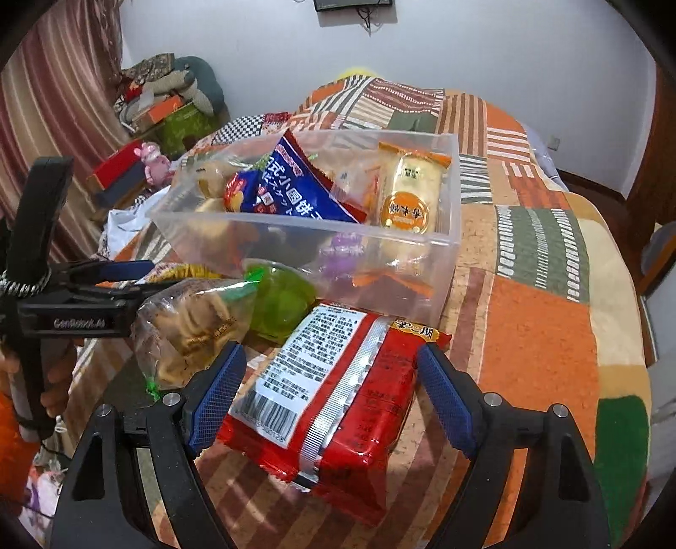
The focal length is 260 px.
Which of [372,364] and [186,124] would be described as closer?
[372,364]

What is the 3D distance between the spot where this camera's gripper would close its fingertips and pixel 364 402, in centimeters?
3.5

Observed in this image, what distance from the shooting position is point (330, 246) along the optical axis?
0.14m

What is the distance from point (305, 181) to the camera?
188mm

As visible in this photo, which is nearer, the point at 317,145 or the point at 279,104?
the point at 317,145

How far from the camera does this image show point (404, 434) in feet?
0.37

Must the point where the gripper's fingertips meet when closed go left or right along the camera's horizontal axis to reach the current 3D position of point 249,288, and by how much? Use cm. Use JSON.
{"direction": "left", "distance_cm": 4.4}

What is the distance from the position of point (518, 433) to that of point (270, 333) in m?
0.14

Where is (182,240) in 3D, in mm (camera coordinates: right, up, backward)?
(-131, 35, -204)

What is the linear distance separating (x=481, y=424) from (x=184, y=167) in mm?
518

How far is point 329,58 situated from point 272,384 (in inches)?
62.86

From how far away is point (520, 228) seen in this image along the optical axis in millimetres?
187

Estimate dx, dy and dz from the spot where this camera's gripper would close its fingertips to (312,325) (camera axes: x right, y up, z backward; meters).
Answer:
(-0.011, 0.012, -0.010)

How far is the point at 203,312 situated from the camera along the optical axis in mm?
126

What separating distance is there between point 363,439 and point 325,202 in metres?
0.16

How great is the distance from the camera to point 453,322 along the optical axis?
0.16 m

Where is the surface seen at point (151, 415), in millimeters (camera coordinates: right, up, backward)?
(-55, -42, -59)

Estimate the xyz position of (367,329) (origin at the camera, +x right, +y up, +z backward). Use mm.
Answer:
(19, -25, -132)

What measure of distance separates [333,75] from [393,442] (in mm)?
1619

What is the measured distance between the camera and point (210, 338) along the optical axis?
128mm

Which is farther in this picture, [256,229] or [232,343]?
[256,229]

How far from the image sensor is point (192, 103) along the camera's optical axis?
1186 millimetres

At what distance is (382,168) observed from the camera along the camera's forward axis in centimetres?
17.3

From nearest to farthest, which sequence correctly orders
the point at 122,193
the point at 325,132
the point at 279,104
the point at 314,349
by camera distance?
1. the point at 314,349
2. the point at 325,132
3. the point at 122,193
4. the point at 279,104

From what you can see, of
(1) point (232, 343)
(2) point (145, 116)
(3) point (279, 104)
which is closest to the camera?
(1) point (232, 343)

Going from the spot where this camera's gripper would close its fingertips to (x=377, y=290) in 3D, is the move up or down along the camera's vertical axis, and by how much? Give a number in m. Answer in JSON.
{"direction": "up", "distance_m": 0.030}

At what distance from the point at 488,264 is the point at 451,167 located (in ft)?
0.26
